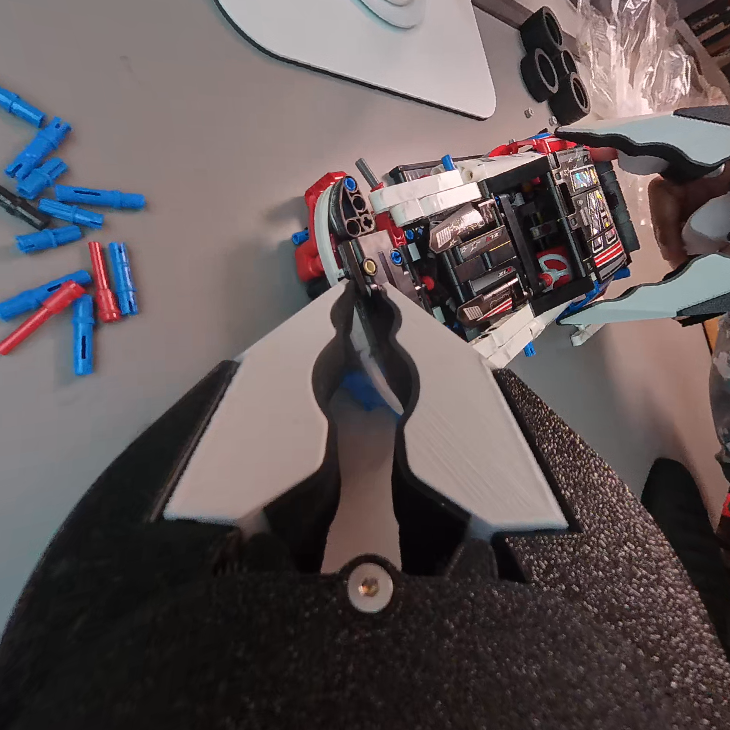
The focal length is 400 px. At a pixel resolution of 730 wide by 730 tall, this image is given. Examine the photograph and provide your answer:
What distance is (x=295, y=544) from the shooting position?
6.28 inches

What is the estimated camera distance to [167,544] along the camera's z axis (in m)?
0.06

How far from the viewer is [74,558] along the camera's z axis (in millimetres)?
61

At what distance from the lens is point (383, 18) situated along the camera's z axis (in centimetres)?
21.9

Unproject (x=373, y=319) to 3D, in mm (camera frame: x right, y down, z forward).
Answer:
(4, -18, 152)

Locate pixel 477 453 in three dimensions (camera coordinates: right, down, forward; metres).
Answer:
(0.021, 0.016, 0.076)

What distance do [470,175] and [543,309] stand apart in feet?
0.25

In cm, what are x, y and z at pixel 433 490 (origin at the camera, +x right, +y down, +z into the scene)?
(1.2, 2.1, 7.0)

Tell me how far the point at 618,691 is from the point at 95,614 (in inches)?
2.49

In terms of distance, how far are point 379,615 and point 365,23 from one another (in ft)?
0.91

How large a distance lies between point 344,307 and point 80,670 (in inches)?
3.63

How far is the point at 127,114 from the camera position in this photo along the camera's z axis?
135mm

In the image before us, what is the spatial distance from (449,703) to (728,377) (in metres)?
0.41

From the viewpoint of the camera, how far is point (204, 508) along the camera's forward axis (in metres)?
0.07

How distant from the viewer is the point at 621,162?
10.80 inches

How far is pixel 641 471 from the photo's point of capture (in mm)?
381

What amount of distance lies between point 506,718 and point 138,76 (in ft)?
0.64

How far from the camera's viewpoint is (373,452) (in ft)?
0.62
